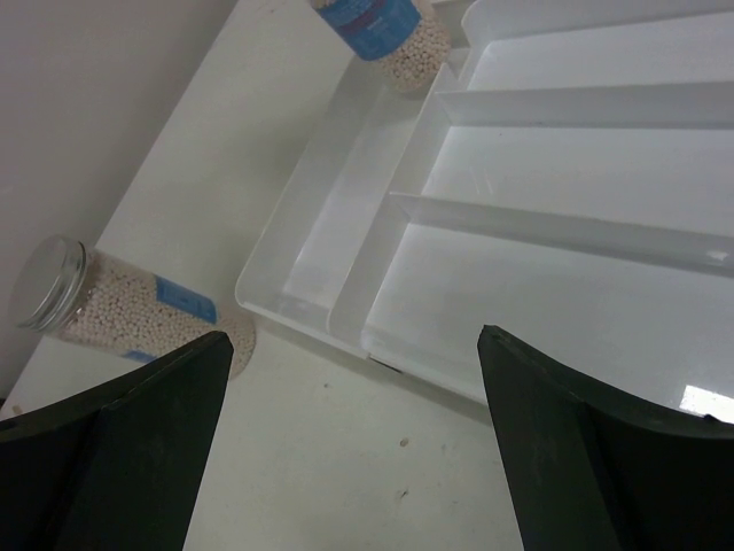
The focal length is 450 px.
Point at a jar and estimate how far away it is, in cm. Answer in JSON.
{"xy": [77, 295], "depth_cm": 25.1}
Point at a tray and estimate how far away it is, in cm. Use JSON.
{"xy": [544, 198], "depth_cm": 27.0}
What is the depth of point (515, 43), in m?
0.33
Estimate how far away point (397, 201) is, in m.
0.30
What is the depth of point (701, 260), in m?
0.21
